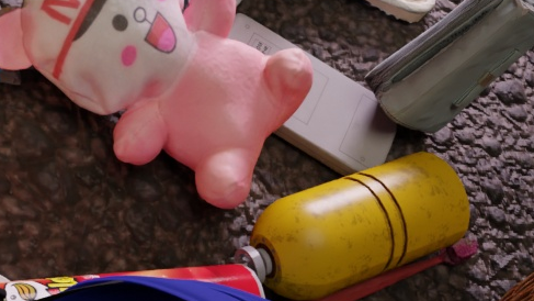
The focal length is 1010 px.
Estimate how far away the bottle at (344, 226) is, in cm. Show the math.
Edge pixels: (253, 267), (464, 186)
True size ≈ 15.3 cm
Size in the image = √((464 - 253)² + (267 - 186)²) = 226 px
Distance = focal length · true size / size in the image = 1010 · 15.3 / 226 = 68.4 cm
